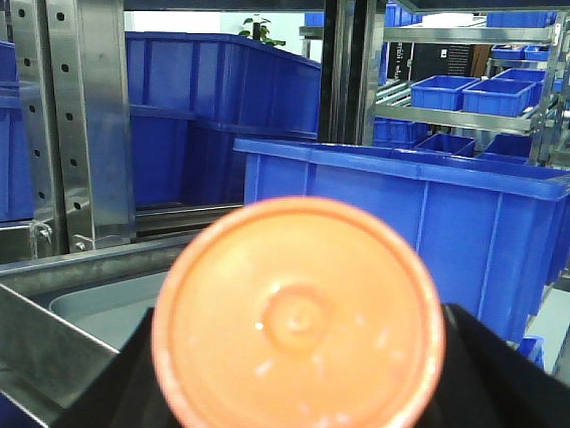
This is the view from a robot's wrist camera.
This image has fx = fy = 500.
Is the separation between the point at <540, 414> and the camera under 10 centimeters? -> Yes.
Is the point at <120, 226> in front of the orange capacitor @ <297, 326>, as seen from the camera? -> No.
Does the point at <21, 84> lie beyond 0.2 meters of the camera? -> Yes.
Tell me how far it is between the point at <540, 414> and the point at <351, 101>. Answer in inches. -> Just about 38.1 inches.
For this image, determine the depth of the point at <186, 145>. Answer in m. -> 0.960 meters from the camera.
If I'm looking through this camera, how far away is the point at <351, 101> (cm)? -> 100.1 centimeters, roughly.
